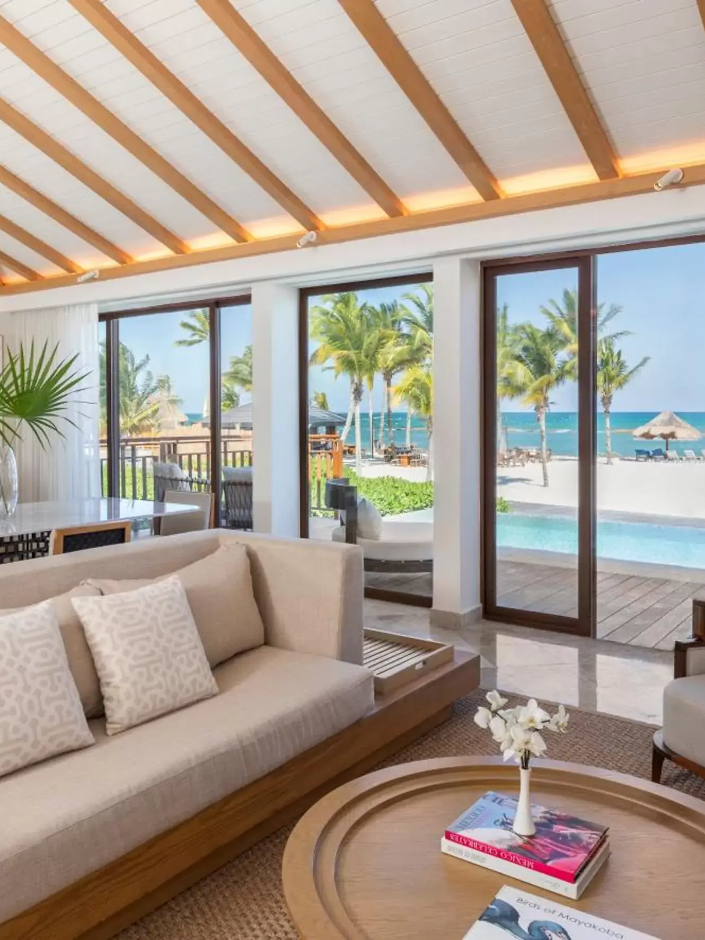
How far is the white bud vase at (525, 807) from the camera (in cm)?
183.4
